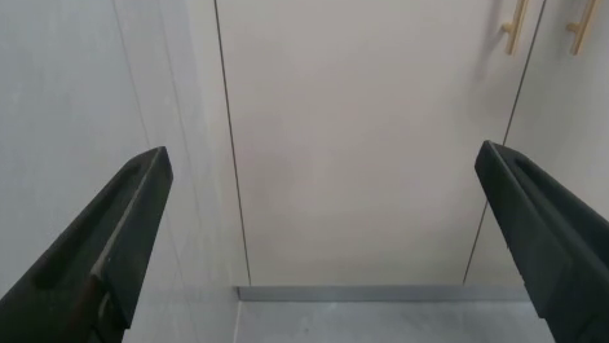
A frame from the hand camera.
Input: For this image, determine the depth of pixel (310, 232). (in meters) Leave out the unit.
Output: 0.779
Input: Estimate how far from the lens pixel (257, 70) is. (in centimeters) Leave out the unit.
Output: 59.8
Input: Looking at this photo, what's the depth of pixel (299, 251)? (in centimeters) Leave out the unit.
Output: 80.6
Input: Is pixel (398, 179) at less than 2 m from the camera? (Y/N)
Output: Y
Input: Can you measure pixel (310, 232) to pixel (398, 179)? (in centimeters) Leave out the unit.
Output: 18.7
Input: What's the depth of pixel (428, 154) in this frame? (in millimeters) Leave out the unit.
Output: 695
